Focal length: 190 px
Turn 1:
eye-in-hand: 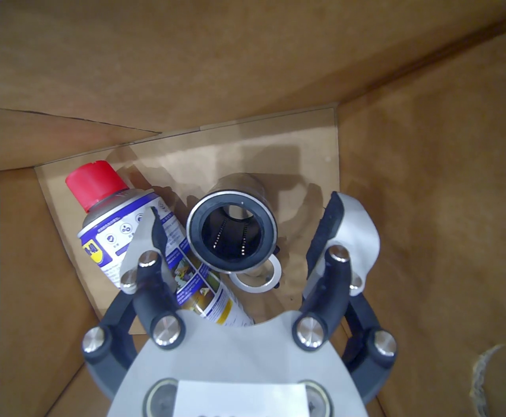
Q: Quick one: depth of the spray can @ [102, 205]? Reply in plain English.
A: The distance from the camera to the spray can @ [102, 205] comes out to 12 cm.
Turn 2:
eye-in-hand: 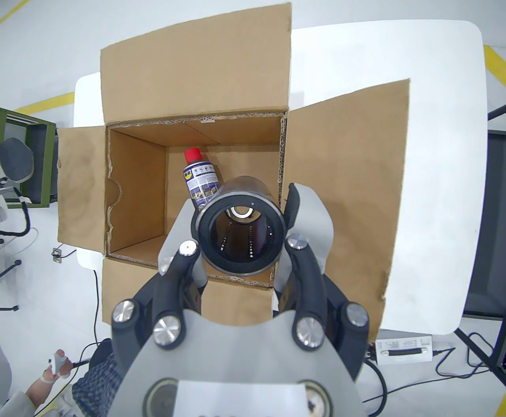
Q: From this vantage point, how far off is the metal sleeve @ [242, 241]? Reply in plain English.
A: The metal sleeve @ [242, 241] appears at a camera distance of 13 cm.
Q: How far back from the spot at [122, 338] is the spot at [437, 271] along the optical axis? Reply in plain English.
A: The range offset of the spot at [437, 271] beyond the spot at [122, 338] is 27 cm.
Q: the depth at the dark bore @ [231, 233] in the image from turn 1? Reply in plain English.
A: Relative to the camera, the dark bore @ [231, 233] in the image from turn 1 sits at a depth of 14 cm.
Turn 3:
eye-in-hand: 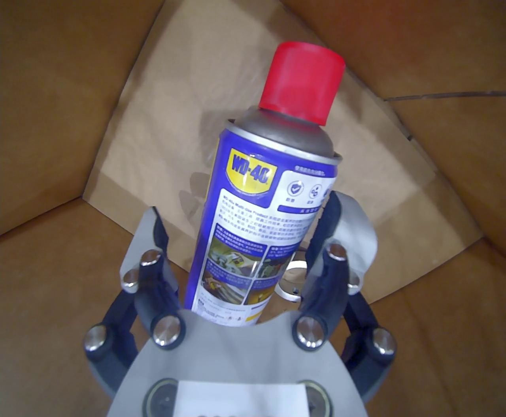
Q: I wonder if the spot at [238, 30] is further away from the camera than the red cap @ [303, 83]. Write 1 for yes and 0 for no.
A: 1
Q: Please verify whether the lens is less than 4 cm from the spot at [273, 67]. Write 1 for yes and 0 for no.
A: 0
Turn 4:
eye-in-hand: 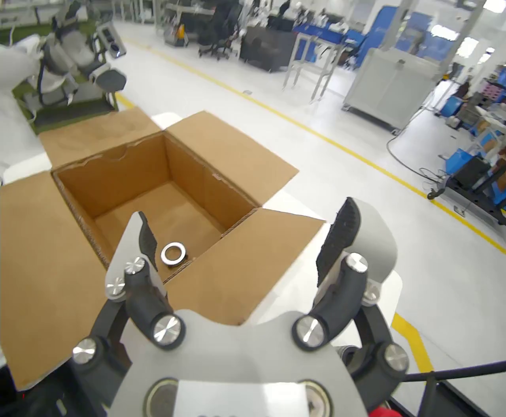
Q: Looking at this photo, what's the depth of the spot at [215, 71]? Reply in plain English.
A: In camera coordinates, the spot at [215, 71] has a depth of 300 cm.
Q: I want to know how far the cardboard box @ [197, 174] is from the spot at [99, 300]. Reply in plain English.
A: Between the cardboard box @ [197, 174] and the spot at [99, 300], the distance is 29 cm.
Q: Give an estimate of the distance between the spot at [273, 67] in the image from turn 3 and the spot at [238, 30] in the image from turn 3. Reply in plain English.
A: The straight-line distance between the spot at [273, 67] in the image from turn 3 and the spot at [238, 30] in the image from turn 3 is 5 cm.
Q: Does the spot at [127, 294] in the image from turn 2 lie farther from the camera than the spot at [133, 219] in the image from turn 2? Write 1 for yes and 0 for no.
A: 0
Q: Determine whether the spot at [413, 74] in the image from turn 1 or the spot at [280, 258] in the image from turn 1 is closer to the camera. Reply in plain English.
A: Weighing the spot at [413, 74] in the image from turn 1 against the spot at [280, 258] in the image from turn 1 for camera distance, the nearer is the spot at [413, 74] in the image from turn 1.
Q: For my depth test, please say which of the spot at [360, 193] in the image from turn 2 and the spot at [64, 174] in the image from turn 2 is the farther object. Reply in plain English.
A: From the camera's viewpoint, the farther of the spot at [360, 193] in the image from turn 2 and the spot at [64, 174] in the image from turn 2 is the spot at [64, 174] in the image from turn 2.
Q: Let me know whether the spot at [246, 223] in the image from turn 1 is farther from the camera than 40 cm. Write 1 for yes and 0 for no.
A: 0
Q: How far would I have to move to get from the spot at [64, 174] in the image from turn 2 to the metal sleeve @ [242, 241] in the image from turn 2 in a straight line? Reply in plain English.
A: Taking depth into account, the spot at [64, 174] in the image from turn 2 and the metal sleeve @ [242, 241] in the image from turn 2 are 40 cm apart.
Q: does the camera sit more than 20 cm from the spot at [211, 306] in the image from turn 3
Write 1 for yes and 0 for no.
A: 0
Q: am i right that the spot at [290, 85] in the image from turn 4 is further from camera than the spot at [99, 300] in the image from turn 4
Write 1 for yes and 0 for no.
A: 1
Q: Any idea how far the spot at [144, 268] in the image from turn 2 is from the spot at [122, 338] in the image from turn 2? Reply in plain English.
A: In the real scene, the spot at [144, 268] in the image from turn 2 and the spot at [122, 338] in the image from turn 2 are separated by 28 cm, point to point.
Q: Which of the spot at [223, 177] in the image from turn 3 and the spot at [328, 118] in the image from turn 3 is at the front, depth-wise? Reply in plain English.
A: Measured from the camera, the closer of the spot at [223, 177] in the image from turn 3 and the spot at [328, 118] in the image from turn 3 is the spot at [223, 177] in the image from turn 3.
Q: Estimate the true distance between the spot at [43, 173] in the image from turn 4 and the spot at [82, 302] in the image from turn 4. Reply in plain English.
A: A string stretched from the spot at [43, 173] in the image from turn 4 to the spot at [82, 302] in the image from turn 4 would measure 26 cm.
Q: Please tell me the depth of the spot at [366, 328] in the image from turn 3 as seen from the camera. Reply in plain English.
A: Looking through the camera, the spot at [366, 328] in the image from turn 3 is about 7 cm away.
